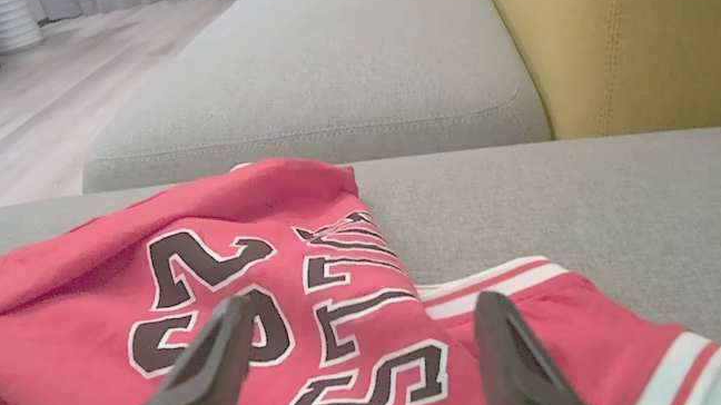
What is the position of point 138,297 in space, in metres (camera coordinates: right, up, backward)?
(-0.118, -0.050, -0.284)

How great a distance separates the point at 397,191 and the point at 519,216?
86mm

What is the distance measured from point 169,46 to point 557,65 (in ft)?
7.785

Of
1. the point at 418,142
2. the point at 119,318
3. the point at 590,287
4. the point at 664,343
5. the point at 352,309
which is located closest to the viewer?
the point at 664,343

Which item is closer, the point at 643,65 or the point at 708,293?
the point at 708,293

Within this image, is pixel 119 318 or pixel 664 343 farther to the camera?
pixel 119 318

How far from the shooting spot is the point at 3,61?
9.798 ft

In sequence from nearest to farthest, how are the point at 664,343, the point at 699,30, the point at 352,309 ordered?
1. the point at 664,343
2. the point at 352,309
3. the point at 699,30

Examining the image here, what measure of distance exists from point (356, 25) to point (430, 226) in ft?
1.876

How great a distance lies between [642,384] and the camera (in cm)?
17.2

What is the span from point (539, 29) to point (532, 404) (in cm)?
65.9

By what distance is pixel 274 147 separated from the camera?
612mm

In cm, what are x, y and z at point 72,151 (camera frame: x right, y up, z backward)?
(-86.3, 15.0, -165.5)

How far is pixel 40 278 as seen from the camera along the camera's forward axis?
28.6cm

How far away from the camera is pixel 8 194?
145.3 cm

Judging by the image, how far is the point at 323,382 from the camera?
21.4 cm

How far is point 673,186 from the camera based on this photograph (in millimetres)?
330

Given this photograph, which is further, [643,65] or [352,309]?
[643,65]

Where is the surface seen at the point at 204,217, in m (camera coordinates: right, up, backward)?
(-0.087, -0.009, -0.305)

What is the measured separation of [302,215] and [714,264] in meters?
0.216

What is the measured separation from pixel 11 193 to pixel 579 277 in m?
1.602

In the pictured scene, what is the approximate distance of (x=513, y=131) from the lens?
0.601 m

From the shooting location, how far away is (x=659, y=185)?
33.2cm
